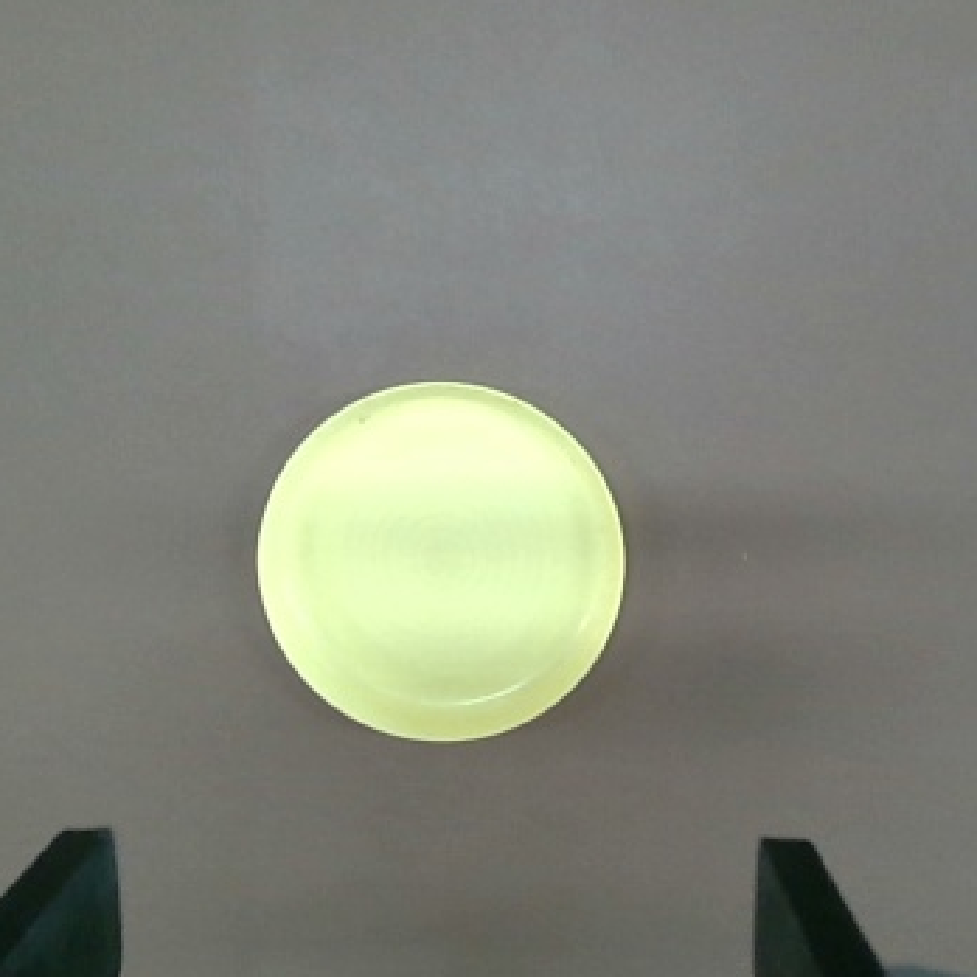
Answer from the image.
hand lateral shift for the yellow plate at (439, 557) ... 2.6 cm left
forward reach from fingertips to the yellow plate at (439, 557) ... 39.9 cm
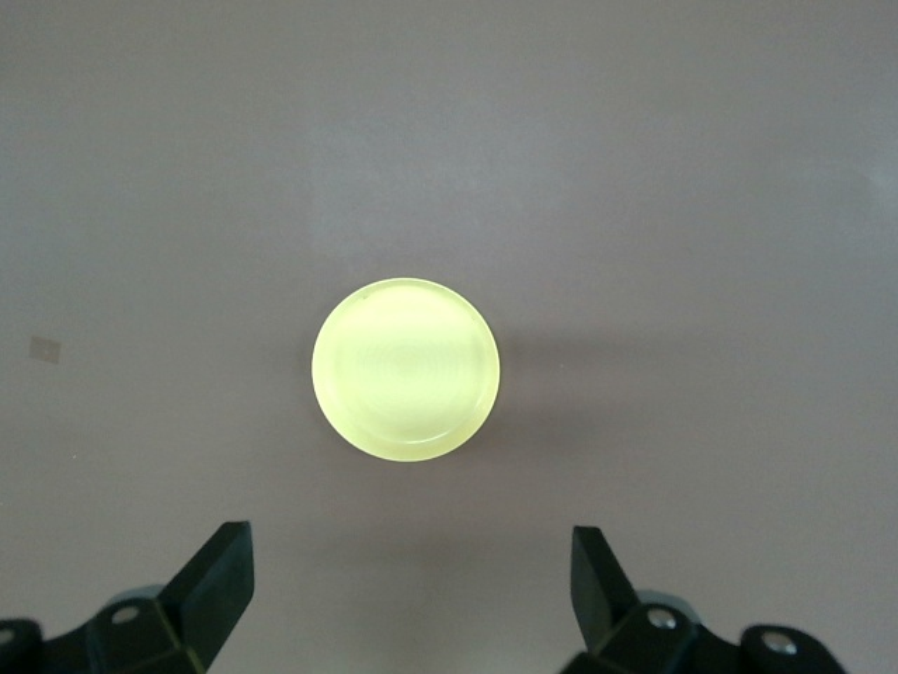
hand lateral shift for the yellow plate at (407, 354) ... 3.1 cm left
forward reach from fingertips to the yellow plate at (407, 354) ... 38.8 cm
